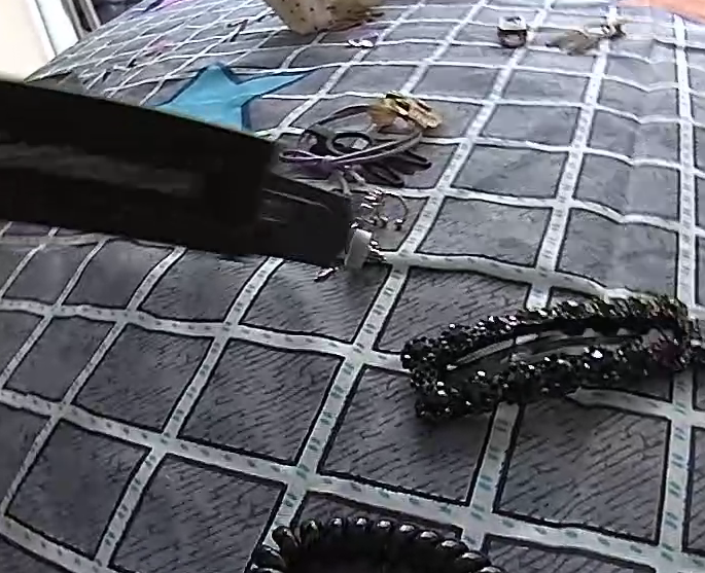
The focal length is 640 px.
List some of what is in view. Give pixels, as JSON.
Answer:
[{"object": "black spiral hair tie", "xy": [381, 539]}]

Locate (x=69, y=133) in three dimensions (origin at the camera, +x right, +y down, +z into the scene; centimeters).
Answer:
(-4.2, -2.4, 8.5)

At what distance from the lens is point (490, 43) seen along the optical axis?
13.07 inches

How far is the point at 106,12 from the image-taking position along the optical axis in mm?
1717

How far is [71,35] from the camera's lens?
158.3cm

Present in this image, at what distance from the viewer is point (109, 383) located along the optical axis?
0.601ft

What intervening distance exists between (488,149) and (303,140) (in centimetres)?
7.9

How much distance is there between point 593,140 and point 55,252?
0.224 metres

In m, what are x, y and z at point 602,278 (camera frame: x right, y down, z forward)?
(0.072, -0.004, 0.175)

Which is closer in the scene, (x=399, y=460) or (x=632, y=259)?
(x=399, y=460)

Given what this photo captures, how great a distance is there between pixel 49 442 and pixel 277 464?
0.076 m

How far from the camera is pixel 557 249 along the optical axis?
0.187m

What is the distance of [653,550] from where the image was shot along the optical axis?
0.366 ft

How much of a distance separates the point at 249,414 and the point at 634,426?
0.097m

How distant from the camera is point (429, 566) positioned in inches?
4.65

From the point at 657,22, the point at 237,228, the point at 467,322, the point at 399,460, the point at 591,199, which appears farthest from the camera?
the point at 657,22

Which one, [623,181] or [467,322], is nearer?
[467,322]

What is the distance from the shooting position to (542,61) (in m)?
0.304
